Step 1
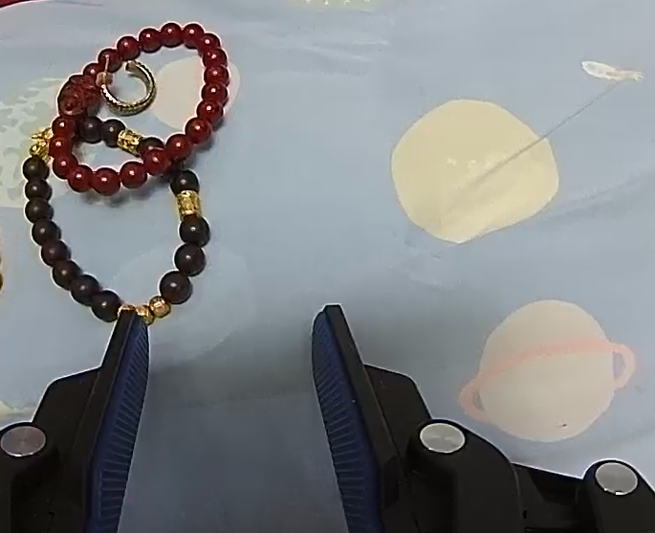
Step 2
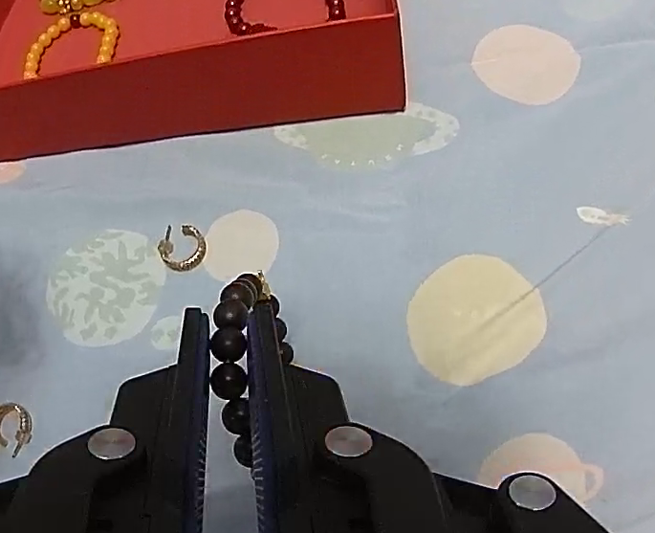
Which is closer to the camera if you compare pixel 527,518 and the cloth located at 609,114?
Pixel 527,518 is closer to the camera.

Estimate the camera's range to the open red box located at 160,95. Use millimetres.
216 mm from the camera.

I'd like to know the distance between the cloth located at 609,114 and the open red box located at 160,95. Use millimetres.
I'd say 181 mm.

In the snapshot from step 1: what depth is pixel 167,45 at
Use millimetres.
Roughly 181 mm from the viewpoint.

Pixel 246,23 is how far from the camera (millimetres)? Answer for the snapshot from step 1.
Roughly 182 mm.

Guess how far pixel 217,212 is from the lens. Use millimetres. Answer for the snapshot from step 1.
About 158 mm from the camera.

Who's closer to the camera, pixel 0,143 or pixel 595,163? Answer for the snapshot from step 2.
Pixel 595,163, it seems.

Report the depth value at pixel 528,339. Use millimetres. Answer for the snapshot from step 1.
The camera is 138 mm from pixel 528,339.

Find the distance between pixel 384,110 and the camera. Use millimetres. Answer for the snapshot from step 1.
Around 166 mm.

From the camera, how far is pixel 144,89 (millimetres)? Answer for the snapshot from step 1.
It's roughly 177 mm from the lens.

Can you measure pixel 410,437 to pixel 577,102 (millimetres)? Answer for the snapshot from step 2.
~145 mm

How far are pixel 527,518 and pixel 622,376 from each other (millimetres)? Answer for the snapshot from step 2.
About 120 mm, straight-line.

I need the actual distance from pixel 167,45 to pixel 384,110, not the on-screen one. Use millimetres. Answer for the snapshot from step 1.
Around 76 mm.

